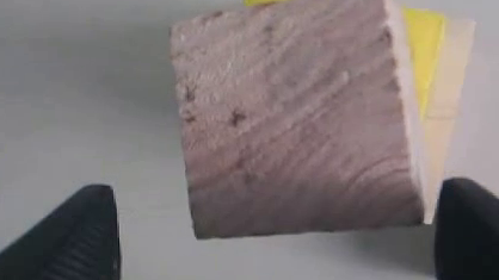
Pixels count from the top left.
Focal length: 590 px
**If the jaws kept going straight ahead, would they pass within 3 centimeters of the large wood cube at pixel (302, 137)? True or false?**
true

